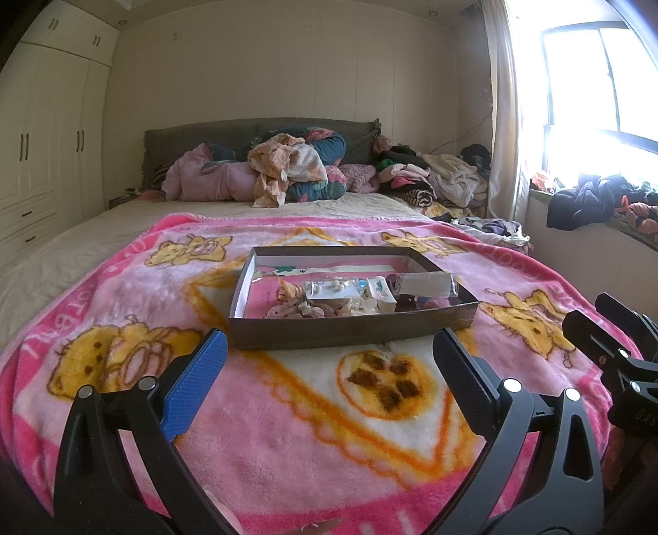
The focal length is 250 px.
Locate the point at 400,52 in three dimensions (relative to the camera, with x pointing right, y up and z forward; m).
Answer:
(0.742, 2.154, 1.859)

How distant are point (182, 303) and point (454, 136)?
282.8 centimetres

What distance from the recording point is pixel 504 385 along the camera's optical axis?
6.0 cm

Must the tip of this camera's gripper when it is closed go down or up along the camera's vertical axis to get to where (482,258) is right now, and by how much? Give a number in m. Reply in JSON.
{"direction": "up", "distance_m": 0.042}

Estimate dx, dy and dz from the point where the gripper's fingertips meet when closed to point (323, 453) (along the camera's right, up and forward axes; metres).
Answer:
(-0.003, -0.106, 0.016)

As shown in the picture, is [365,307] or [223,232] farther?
[223,232]

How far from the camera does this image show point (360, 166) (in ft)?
6.06

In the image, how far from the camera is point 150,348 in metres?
0.22

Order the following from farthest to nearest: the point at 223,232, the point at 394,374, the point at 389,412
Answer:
1. the point at 223,232
2. the point at 394,374
3. the point at 389,412

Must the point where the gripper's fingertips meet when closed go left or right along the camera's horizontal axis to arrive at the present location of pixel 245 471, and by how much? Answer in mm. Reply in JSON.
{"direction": "left", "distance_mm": 58}

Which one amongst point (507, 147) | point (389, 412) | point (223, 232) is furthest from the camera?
point (507, 147)

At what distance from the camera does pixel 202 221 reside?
0.75 meters

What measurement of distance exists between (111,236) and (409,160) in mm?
1929

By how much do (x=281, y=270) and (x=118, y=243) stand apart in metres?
0.62

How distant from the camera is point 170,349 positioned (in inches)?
8.93

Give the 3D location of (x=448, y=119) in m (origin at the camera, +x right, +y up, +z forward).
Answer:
(1.276, 1.503, 2.163)

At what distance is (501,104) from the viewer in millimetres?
1323

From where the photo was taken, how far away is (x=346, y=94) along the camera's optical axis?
199.2cm

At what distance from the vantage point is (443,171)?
1.69m

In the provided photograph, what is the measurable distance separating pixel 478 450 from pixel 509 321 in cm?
22.2

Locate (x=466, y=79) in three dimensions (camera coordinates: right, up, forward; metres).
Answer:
(1.411, 1.854, 1.781)

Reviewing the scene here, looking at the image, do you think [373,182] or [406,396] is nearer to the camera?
[406,396]

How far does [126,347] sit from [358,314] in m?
0.27

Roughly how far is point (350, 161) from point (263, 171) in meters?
1.00

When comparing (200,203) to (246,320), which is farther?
(200,203)

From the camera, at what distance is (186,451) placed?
0.416 feet

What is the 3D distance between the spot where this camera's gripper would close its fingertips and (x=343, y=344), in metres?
0.14
